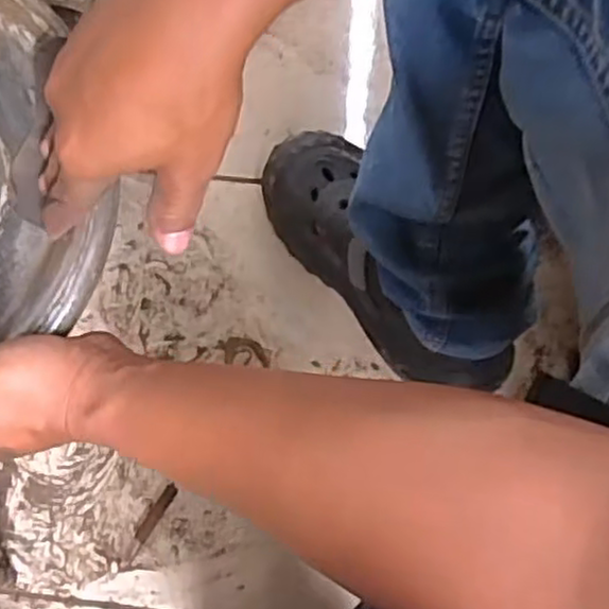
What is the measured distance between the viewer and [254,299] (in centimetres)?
69.3

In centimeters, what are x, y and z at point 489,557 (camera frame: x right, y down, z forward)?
(5.3, 7.6, 23.3)

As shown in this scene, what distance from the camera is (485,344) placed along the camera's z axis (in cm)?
59.9

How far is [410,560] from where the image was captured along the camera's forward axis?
24.6cm

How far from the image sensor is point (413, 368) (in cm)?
65.0

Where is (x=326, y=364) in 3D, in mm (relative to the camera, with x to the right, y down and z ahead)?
(15, 55, 684)

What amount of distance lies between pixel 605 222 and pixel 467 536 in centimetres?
23.6

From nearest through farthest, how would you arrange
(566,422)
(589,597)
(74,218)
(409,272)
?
(589,597)
(566,422)
(74,218)
(409,272)

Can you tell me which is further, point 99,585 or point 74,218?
point 99,585

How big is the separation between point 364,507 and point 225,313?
442mm

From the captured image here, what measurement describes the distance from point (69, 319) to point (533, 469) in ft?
0.720

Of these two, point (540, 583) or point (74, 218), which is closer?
point (540, 583)

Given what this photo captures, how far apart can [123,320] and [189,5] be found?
1.476 feet

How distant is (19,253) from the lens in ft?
1.262

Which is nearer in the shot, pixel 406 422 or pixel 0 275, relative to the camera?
pixel 406 422

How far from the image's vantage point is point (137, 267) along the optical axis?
688 millimetres

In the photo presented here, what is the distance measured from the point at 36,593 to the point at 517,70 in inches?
20.27

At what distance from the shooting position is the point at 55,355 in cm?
33.4

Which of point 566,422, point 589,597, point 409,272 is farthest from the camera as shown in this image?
point 409,272

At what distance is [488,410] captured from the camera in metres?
0.268

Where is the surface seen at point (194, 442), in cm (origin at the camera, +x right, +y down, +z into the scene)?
(-4.5, 5.6, 29.6)

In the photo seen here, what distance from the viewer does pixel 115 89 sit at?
267 millimetres

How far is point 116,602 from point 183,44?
1.596 feet
